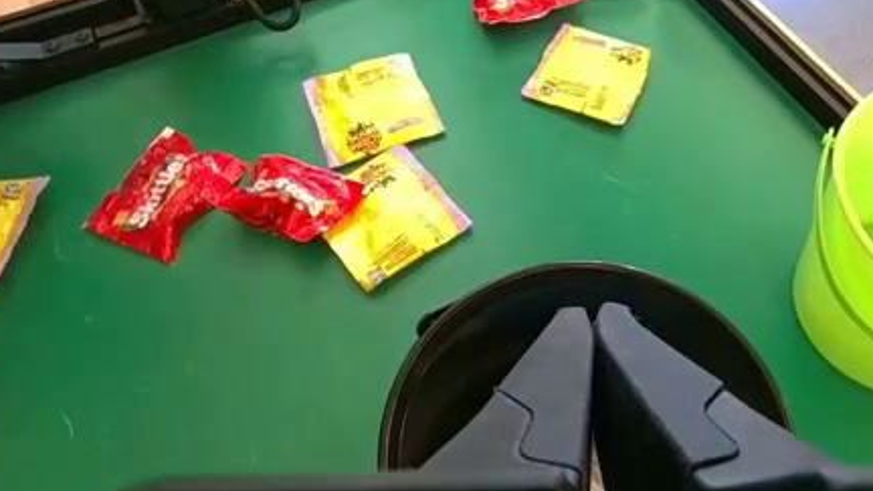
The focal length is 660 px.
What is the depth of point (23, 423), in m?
0.347
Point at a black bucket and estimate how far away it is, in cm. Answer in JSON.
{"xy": [477, 334], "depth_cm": 27.6}
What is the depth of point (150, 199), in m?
0.413
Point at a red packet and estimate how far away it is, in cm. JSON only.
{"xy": [178, 182], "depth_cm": 41.7}
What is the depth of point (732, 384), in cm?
26.5
